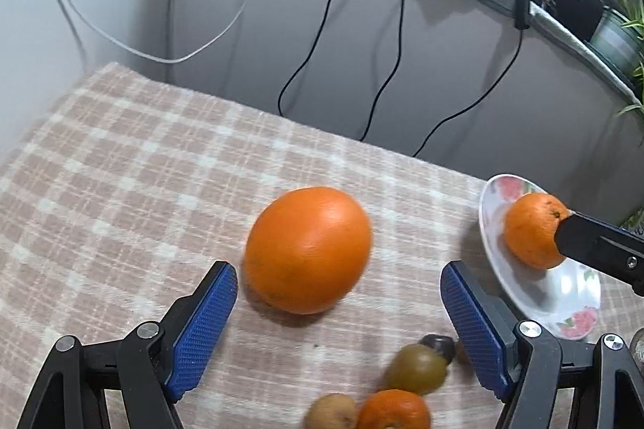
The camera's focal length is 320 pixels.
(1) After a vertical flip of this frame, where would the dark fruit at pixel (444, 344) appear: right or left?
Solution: right
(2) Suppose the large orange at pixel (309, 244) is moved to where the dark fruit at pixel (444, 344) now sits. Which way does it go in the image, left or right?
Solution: right
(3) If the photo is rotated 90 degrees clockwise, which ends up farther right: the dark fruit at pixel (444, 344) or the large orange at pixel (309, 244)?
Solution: the large orange
